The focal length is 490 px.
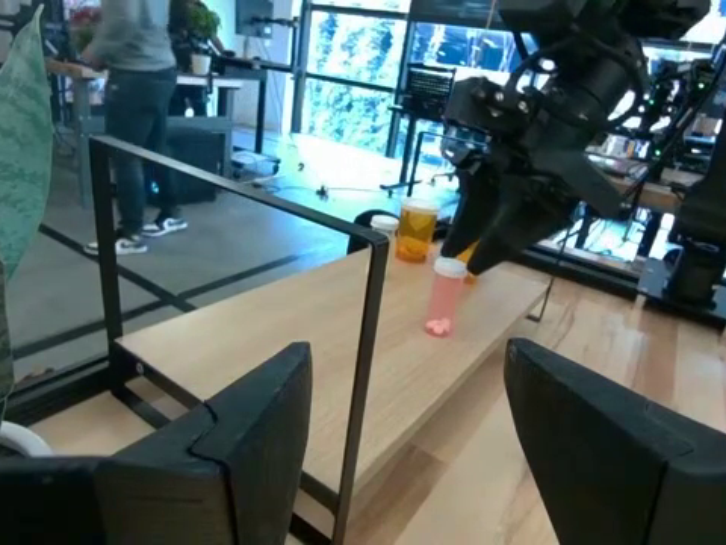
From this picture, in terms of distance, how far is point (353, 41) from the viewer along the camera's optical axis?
4.008 meters

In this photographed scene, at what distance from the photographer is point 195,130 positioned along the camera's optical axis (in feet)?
10.086

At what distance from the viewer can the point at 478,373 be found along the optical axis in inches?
17.61

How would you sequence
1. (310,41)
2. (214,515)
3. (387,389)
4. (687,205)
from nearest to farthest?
1. (214,515)
2. (387,389)
3. (687,205)
4. (310,41)

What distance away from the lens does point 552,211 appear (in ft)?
1.130

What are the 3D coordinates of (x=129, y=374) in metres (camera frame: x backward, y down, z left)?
(-0.350, 0.073, 0.168)

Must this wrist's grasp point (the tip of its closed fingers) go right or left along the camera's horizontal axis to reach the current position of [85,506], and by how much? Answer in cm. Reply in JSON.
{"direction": "left", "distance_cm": 3.1}

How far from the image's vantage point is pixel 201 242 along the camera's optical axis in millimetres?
2920

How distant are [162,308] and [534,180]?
2117 mm

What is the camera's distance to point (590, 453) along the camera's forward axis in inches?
2.87

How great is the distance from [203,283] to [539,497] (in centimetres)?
231.8

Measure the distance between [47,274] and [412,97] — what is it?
8.842 feet

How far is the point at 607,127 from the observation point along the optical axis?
1.195 ft

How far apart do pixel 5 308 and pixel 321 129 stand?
4440mm

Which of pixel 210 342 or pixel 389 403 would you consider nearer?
pixel 389 403

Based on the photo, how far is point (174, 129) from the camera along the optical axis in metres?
3.050

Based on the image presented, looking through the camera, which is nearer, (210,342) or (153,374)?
(153,374)

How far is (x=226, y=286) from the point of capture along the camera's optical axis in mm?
2480

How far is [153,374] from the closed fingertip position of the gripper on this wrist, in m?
0.254

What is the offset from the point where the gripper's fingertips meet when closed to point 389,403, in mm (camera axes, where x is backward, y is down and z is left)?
(-206, 64, -7)

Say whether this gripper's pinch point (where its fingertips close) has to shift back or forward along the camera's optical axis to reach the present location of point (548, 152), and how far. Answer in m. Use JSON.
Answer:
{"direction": "forward", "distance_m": 0.206}

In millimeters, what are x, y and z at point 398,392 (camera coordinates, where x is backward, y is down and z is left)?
(-328, 81, -24)

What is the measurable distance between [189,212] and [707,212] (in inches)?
126.91

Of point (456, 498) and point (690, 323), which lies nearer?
point (456, 498)

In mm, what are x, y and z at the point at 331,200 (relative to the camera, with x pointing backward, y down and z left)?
(-3728, -545, 237)

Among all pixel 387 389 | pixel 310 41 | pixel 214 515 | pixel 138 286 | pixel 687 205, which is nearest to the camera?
pixel 214 515

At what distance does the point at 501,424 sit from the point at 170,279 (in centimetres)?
230.7
